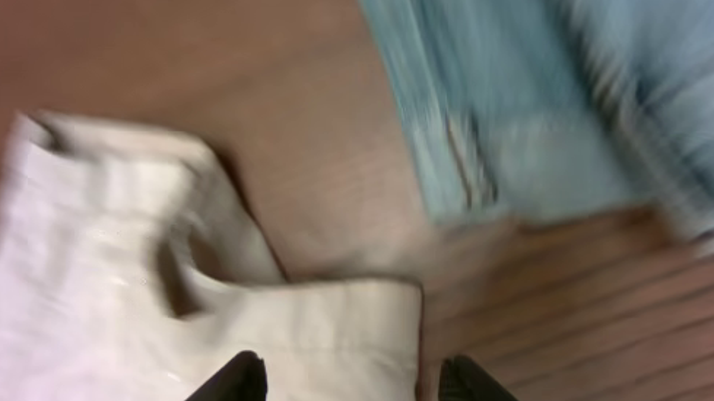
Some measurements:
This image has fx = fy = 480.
Question: Judging from the image, how far is pixel (229, 10) from pixel (98, 209), in metres? A rough figure will do. Format: JSON
Answer: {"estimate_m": 0.11}

Question: Judging from the image, how far is pixel (666, 378) from pixel (456, 343), in metres? A rough figure will do. Format: JSON
Answer: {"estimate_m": 0.07}

Question: Judging from the image, how far is pixel (168, 107) from pixel (85, 204), in metres? A rough figure will do. Format: JSON
Answer: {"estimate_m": 0.06}

Question: i need the depth for pixel (456, 343)
[metres] A rough figure will do. Format: JSON
Answer: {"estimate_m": 0.18}

Question: What depth does the camera see pixel (98, 209) at, in metres? A rough figure will do. Format: JSON
Answer: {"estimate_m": 0.22}

Question: Pixel (168, 107) — depth, in metres? A rough figure will do. Format: JSON
Answer: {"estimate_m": 0.21}

Question: For my depth test, please say which of pixel (646, 292) and pixel (229, 10) is the farther object. Format: JSON
Answer: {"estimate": "pixel (229, 10)"}

